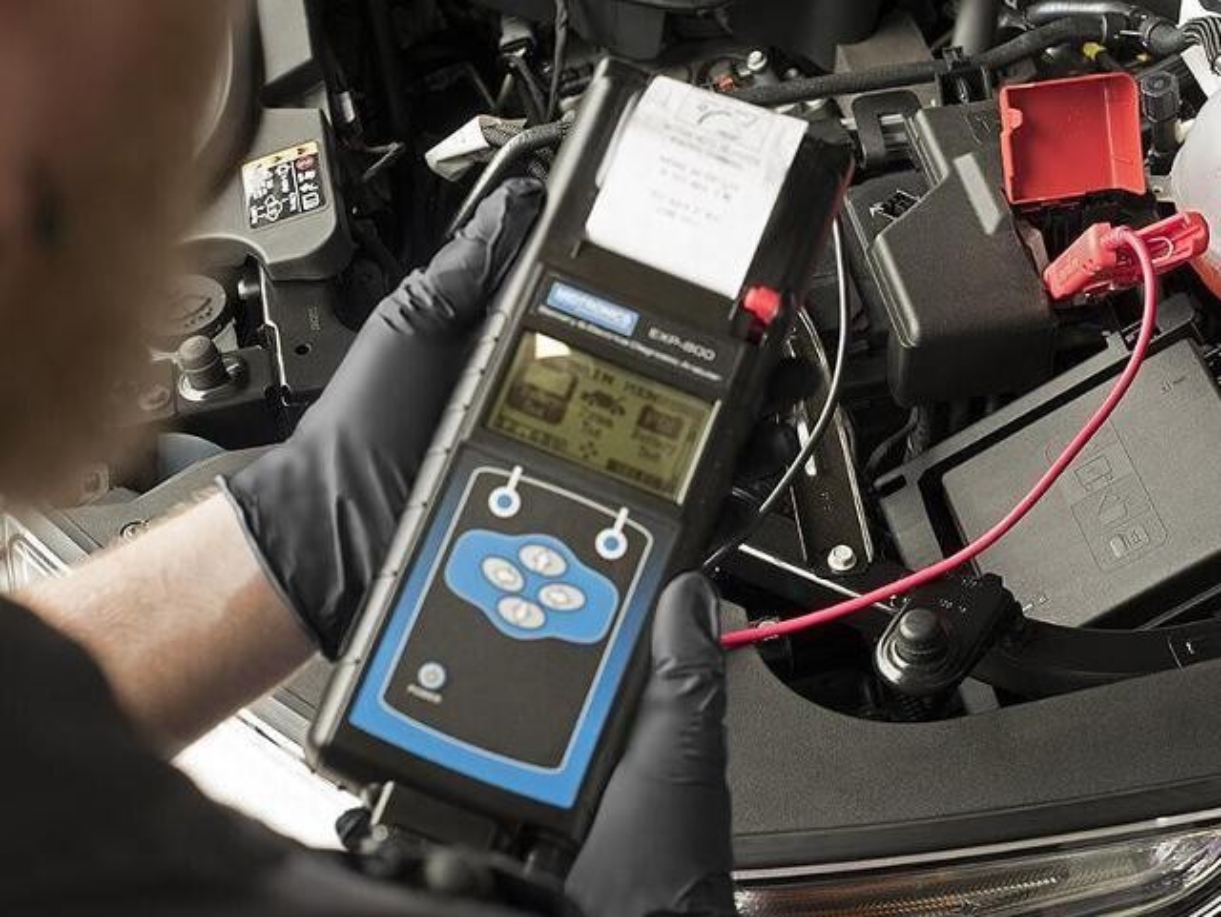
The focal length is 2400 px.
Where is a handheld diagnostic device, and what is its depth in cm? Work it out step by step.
Position in the image: (584, 456)
Edge pixels: (424, 828), (739, 101)
Size in pixels = sqrt((739 - 424)**2 + (828 - 101)**2) = 792 px
Real size ~ 28.5 cm
Distance = focal length * real size / size in pixels = 2400 * 28.5 / 792 = 86.4 cm
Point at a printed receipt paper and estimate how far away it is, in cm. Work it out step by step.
Position in the image: (693, 183)
Edge pixels: (640, 262), (748, 105)
Size in pixels = sqrt((748 - 640)**2 + (262 - 105)**2) = 191 px
Real size ~ 7.0 cm
Distance = focal length * real size / size in pixels = 2400 * 7.0 / 191 = 88.0 cm
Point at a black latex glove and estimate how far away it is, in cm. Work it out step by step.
Position in the image: (374, 424)
Edge pixels: (283, 595), (516, 180)
Size in pixels = sqrt((516 - 283)**2 + (595 - 180)**2) = 476 px
Real size ~ 18.7 cm
Distance = focal length * real size / size in pixels = 2400 * 18.7 / 476 = 94.3 cm
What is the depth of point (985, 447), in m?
1.012
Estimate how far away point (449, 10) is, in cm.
124.4
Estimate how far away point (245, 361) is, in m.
1.048
